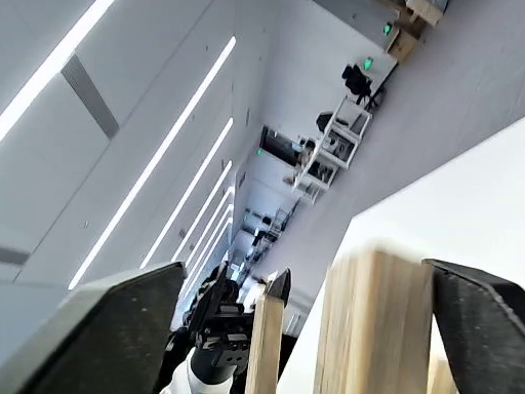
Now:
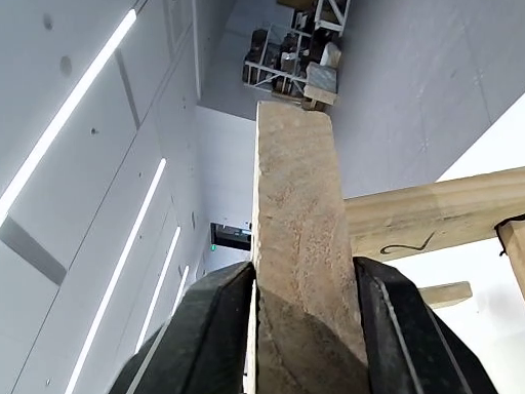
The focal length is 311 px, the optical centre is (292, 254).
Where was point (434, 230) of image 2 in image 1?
moved
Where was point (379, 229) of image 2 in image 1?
moved
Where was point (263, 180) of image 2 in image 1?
moved
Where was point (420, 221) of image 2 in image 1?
moved
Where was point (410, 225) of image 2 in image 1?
moved
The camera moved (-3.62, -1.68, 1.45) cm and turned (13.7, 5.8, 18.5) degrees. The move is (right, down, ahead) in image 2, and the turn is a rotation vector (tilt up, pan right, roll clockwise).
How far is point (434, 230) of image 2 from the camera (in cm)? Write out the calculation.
In image 1: it moved, so can't triangulate
Depth by eye ≈ 14.1 cm
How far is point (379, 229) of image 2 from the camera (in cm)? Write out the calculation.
In image 1: it moved, so can't triangulate
Depth by eye ≈ 13.4 cm
